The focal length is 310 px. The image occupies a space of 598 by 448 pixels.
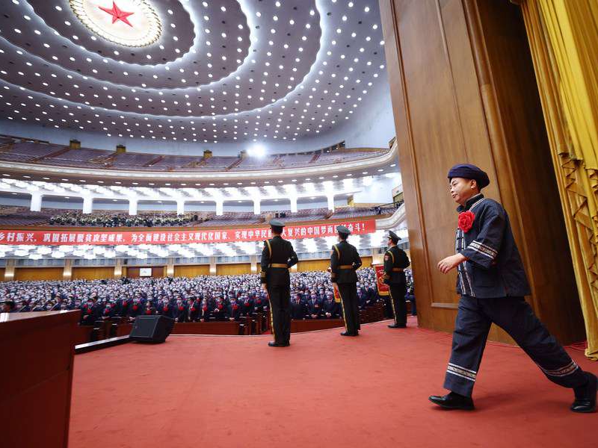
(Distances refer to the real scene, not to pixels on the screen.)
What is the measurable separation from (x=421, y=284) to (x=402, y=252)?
0.61 metres

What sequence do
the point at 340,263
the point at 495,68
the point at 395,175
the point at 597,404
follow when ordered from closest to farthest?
the point at 597,404
the point at 495,68
the point at 340,263
the point at 395,175

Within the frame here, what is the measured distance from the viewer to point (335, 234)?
1746cm

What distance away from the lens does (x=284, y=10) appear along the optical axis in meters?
14.3

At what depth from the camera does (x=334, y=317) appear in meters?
6.50

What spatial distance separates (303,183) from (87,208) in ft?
52.8

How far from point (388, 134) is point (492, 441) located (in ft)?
76.4

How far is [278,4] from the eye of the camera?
13.9 meters

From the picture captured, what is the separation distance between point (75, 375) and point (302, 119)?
2376 cm

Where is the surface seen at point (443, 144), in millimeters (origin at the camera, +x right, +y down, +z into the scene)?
(1616, -887, 3353)

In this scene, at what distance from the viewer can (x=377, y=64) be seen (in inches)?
712

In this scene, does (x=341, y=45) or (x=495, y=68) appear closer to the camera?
(x=495, y=68)

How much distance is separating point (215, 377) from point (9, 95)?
2613cm

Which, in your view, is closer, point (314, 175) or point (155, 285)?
point (155, 285)

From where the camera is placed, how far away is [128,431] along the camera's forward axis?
134cm

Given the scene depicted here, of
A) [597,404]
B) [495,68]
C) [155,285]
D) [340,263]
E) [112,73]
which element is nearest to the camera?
[597,404]

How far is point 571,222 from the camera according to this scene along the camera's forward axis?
7.51 feet

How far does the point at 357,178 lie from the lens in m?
24.1

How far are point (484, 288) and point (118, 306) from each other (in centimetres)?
926

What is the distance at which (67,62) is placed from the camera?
17151 millimetres

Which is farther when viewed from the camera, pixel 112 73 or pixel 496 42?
pixel 112 73

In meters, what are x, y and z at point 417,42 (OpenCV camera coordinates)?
(1.52, -2.31, 3.85)

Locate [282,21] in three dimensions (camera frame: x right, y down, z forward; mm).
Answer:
(-787, -9824, 14870)
